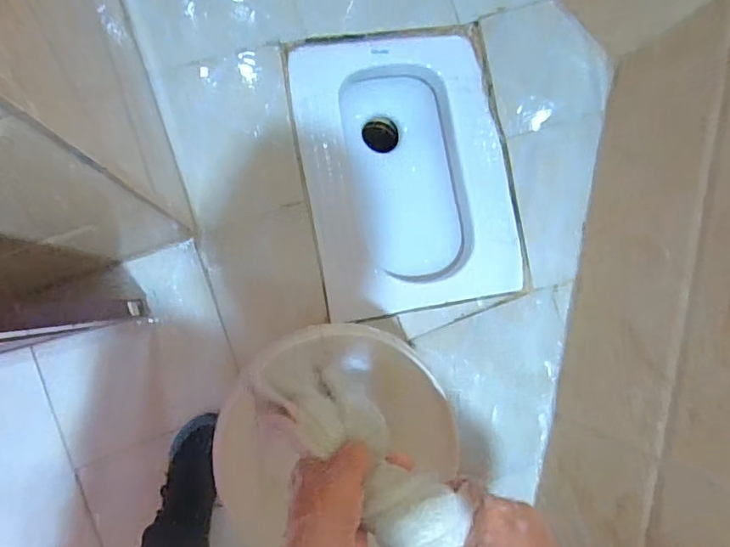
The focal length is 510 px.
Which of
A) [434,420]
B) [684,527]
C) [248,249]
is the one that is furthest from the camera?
[248,249]

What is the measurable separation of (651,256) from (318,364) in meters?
0.555

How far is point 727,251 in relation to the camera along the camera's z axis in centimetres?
64.8

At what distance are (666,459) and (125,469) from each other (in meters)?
0.832

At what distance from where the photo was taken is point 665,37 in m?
0.843

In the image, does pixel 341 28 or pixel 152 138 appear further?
pixel 341 28

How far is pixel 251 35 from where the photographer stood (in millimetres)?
899

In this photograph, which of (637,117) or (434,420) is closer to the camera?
(434,420)

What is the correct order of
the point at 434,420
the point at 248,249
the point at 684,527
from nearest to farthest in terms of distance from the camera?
the point at 684,527 → the point at 434,420 → the point at 248,249

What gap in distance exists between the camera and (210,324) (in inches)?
34.52

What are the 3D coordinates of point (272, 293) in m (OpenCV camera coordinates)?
(-0.165, 0.035, 0.903)

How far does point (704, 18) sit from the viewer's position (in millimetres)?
766

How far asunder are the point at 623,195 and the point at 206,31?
0.787m

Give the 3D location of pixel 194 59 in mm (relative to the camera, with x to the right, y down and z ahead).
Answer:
(-296, -372, 884)

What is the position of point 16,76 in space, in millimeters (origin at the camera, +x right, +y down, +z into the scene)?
(-210, -119, 307)

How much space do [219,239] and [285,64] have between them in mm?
335

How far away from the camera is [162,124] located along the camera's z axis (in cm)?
86.0

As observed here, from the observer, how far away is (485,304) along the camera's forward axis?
3.145 ft

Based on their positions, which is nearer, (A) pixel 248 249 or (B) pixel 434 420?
(B) pixel 434 420

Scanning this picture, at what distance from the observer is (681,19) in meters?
0.811

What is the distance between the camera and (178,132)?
2.866ft

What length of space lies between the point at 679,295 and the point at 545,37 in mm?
555

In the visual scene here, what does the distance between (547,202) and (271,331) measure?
0.581 m
